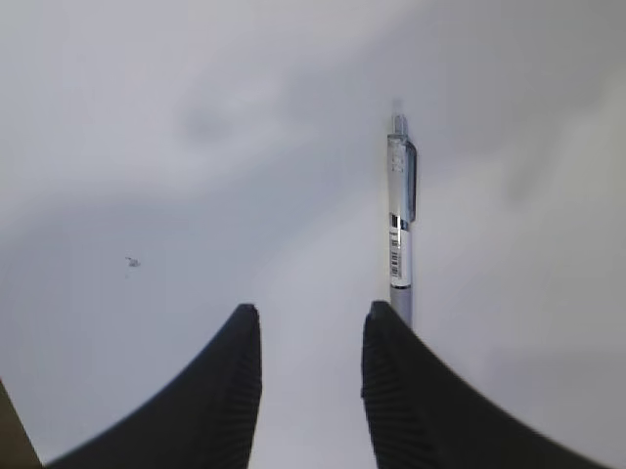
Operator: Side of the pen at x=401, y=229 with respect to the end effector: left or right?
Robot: right
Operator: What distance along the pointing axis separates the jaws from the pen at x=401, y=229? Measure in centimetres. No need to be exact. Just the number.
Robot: 14
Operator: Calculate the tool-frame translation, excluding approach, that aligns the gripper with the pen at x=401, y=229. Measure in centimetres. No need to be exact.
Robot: 5 right and 4 down
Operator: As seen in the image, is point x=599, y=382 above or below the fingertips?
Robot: below
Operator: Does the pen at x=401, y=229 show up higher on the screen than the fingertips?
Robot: yes
